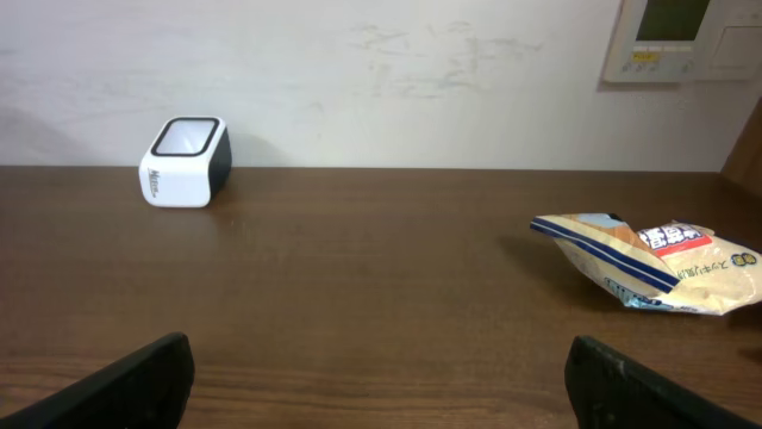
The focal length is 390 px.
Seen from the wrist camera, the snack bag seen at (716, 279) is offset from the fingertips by 29 centimeters to the right.
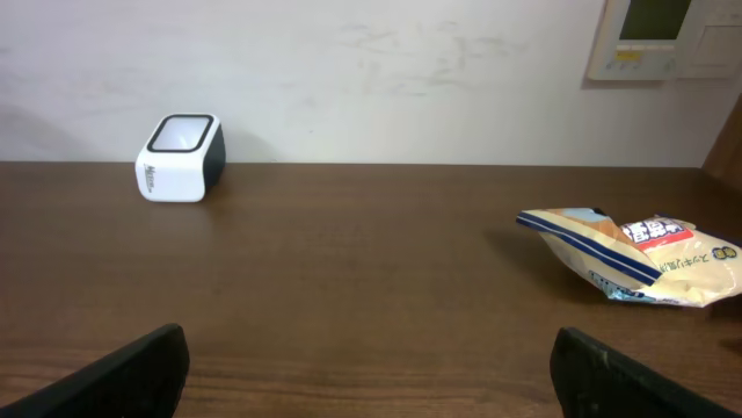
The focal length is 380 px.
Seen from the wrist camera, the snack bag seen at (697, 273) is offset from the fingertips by 29 centimeters to the right.
